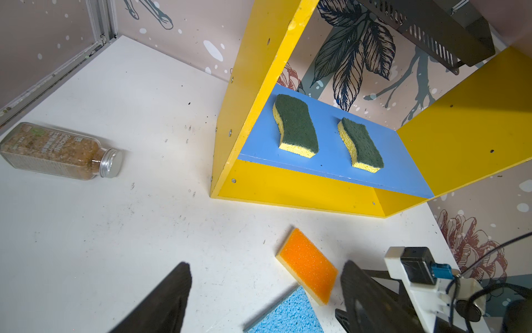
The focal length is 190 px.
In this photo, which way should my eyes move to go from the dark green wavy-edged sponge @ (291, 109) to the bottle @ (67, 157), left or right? left
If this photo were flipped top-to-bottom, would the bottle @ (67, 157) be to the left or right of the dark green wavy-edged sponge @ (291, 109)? left
